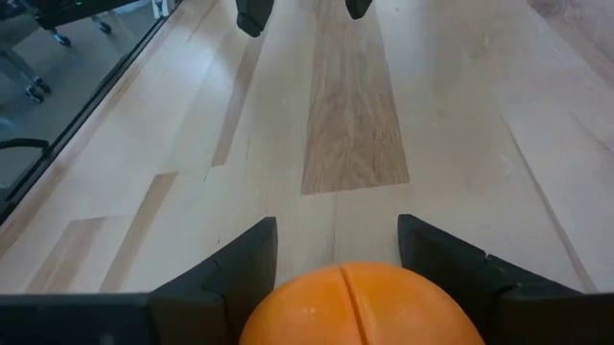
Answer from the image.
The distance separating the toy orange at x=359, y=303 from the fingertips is 5.1 cm.
